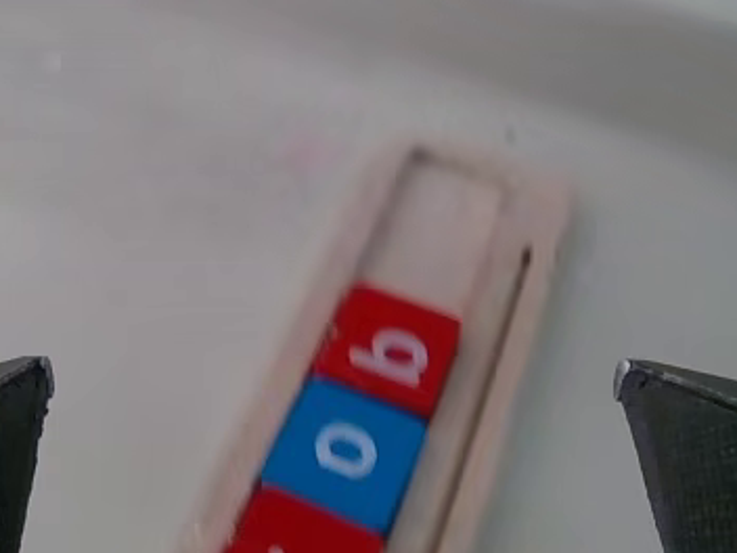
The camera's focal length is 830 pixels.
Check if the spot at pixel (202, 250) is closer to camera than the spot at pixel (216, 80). yes
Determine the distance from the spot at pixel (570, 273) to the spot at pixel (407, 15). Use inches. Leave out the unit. 4.9
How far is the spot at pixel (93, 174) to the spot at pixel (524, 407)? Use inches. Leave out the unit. 5.6
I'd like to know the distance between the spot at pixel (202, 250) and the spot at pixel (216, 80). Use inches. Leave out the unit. 2.9
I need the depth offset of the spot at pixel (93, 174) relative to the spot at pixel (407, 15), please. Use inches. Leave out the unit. -2.7
